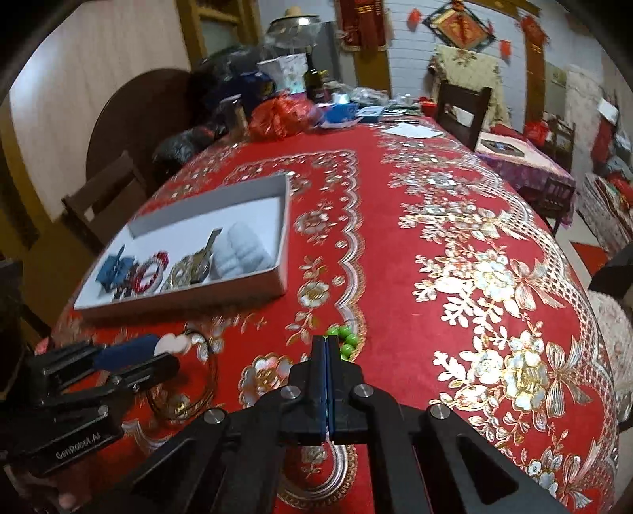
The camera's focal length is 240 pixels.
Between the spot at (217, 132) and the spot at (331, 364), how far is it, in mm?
1283 mm.
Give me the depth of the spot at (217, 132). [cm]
97.8 cm.
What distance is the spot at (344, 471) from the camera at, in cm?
11.8 cm.
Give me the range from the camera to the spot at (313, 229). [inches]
11.3 in.
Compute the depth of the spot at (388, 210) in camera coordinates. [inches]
11.6 in.
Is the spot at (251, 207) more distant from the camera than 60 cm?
Nope.
